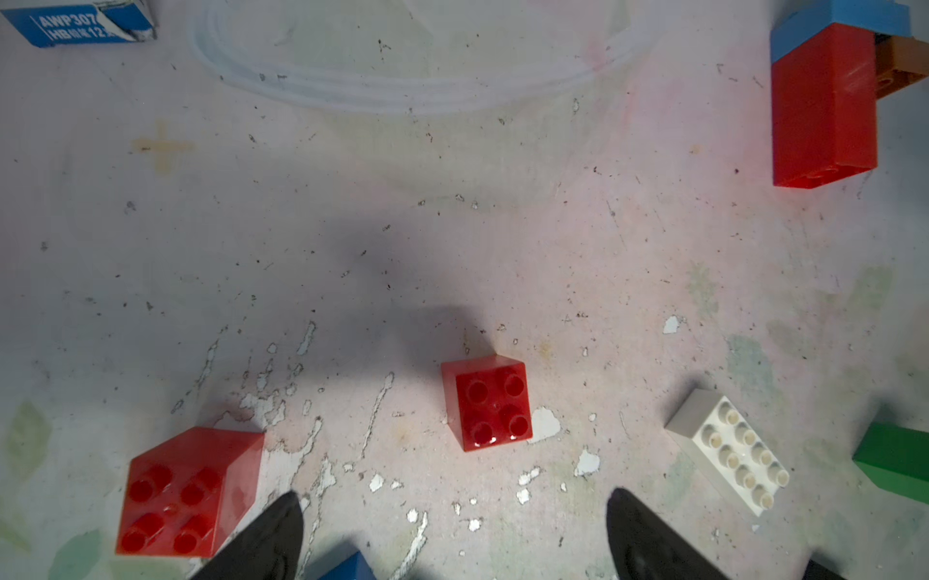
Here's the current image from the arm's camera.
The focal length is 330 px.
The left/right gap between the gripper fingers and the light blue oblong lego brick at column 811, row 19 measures twenty-one centimetres right.
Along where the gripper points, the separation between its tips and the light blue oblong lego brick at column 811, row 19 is nineteen centimetres.
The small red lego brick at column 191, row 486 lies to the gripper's left.
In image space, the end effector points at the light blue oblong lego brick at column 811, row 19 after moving up.
